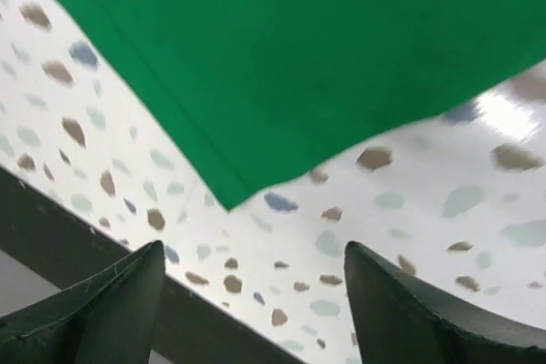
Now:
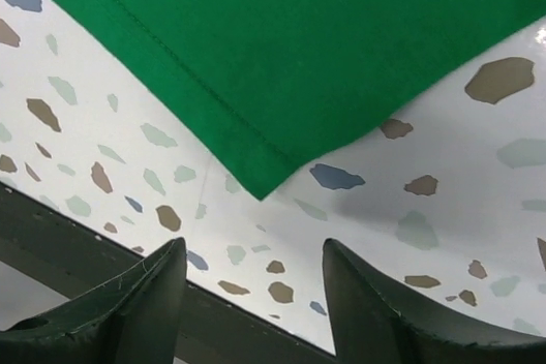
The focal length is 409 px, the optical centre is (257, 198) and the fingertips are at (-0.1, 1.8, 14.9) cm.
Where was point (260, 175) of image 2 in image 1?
[229, 195]
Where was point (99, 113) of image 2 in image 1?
[120, 138]
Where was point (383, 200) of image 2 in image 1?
[308, 221]
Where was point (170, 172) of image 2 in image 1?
[164, 185]
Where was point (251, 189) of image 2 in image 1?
[223, 205]
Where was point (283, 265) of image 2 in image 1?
[238, 261]
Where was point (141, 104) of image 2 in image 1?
[154, 137]
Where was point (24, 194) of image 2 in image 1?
[33, 188]
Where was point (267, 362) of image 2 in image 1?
[214, 344]
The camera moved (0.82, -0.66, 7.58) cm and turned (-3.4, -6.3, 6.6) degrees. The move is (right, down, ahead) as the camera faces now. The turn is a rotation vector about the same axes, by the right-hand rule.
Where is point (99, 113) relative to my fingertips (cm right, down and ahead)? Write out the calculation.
Same point in image 1: (120, 138)
Lens distortion: small
With the camera's turn undone = (120, 138) rotated by (3.4, 6.3, -6.6) degrees = (160, 129)
Parallax in x = 160 - 99 = 61 px
Pixels from centre = 160 - 257 = -97 px
Depth = (focal length * move right - pixels from centre * move ahead) / parallax = (409 * 0.82 - (-97) * 7.58) / 61 = (335.38 - (-735.26)) / 61 = 1070.64 / 61 = 17.6 cm
Right of the camera = (x - centre x) * depth / focal length = (99 - 257) * 17.6 / 409 = -6.8 cm
Down from the camera = (y - centre y) * depth / focal length = (113 - 198) * 17.6 / 409 = -3.7 cm
Offset = (right, down, depth) - fingertips = (-6.8, -3.7, 17.6) - (-0.1, 1.8, 14.9) = (-6.7, -5.5, 2.7) cm
Would closing now pinch that exact spot? no
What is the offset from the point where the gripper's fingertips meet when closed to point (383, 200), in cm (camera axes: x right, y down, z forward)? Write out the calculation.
Same point in image 1: (308, 221)
Lens distortion: small
With the camera's turn undone = (308, 221) rotated by (3.4, 6.3, -6.6) degrees = (355, 188)
Parallax in x = 355 - 383 = -28 px
Pixels from centre = 355 - 257 = 98 px
Depth = (focal length * move right - pixels from centre * move ahead) / parallax = (409 * 0.82 - 98 * 7.58) / (-28) = (335.38 - 742.84) / (-28) = -407.46 / (-28) = 14.6 cm
Right of the camera = (x - centre x) * depth / focal length = (383 - 257) * 14.6 / 409 = 4.5 cm
Down from the camera = (y - centre y) * depth / focal length = (200 - 198) * 14.6 / 409 = 0.1 cm
Offset = (right, down, depth) - fingertips = (4.5, 0.1, 14.6) - (-0.1, 1.8, 14.9) = (4.6, -1.7, -0.3) cm
Would closing now pinch that exact spot? maybe
